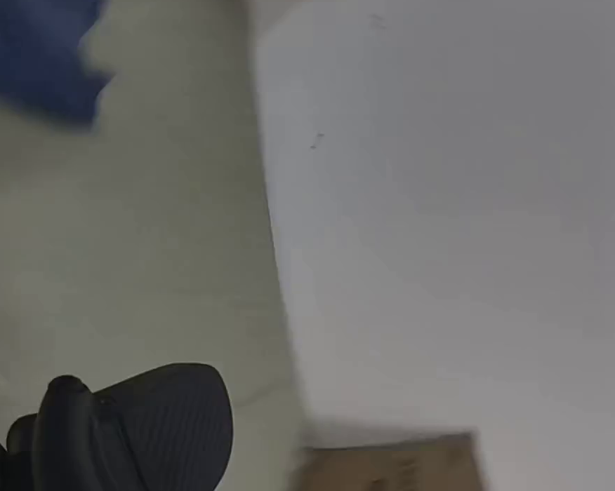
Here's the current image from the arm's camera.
[request] Give me the range from the camera to point (x=359, y=168). I need it in centimetres.
[reply] 108.1 centimetres
[request] What's the camera's distance to point (x=177, y=269) in centimetres?
[reply] 66.6 centimetres
[request] Range to point (x=606, y=168) in centimetres?
[reply] 90.0 centimetres
[request] Point (x=142, y=350) is how far from the camera in centimetres?
[reply] 54.9 centimetres
[request] Camera distance of point (x=579, y=476) in centimetres?
[reply] 102.7 centimetres
[request] Give the depth of point (x=475, y=475) relative to the camera. I need it in centimetres.
[reply] 84.1 centimetres
[request] Straight-line distance, point (x=359, y=168) to point (x=177, y=269) in centimetres?
[reply] 60.5 centimetres
